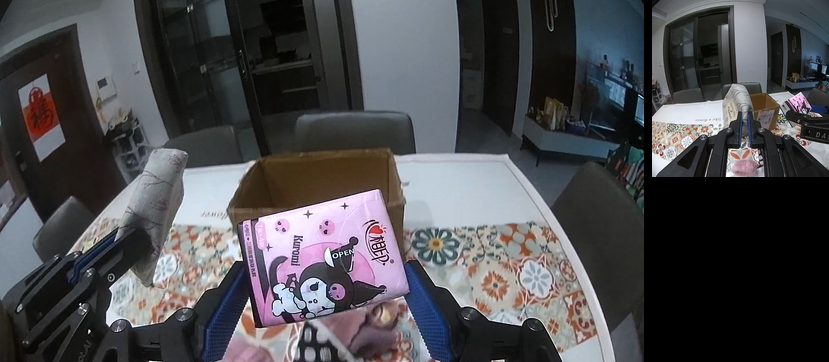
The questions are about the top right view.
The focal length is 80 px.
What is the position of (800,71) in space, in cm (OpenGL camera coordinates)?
(212.8, 64.0, -240.1)

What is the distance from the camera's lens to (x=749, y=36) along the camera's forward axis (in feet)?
4.14

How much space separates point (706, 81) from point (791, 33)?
3.67 metres

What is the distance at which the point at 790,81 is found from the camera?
222.7 cm

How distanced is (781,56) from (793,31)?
1075 mm

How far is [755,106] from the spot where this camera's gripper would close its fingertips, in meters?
0.35

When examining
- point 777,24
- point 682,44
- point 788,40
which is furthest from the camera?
point 777,24

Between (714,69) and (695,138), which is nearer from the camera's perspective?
(695,138)

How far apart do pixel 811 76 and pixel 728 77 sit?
3.11m

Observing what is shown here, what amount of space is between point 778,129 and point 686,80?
1780 millimetres

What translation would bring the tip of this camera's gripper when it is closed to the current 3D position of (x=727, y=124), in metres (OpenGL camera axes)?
(-0.031, -0.023, -0.012)

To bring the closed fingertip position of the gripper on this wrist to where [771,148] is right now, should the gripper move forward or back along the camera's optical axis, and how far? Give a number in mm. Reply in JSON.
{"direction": "back", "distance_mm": 78}

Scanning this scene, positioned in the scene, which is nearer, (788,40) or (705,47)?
(788,40)

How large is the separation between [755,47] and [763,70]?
1.468ft

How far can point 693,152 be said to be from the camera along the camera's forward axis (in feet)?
0.16

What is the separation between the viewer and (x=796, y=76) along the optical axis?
2101 mm

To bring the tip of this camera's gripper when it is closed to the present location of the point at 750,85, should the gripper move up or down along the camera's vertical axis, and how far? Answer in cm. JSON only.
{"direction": "up", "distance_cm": 7.1}

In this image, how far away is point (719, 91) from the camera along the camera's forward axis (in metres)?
2.74

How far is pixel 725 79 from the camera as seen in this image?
1.70 meters

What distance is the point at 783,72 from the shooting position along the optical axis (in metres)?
2.63

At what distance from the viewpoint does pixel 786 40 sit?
2.05 m

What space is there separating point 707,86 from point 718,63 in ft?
3.57

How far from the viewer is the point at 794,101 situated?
0.14m

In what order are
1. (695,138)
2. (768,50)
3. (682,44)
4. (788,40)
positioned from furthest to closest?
1. (768,50)
2. (788,40)
3. (682,44)
4. (695,138)

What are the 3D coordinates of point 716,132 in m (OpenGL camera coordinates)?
(-0.126, -0.227, -0.382)

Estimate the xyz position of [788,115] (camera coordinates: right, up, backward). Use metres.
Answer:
(0.084, -0.048, -0.126)
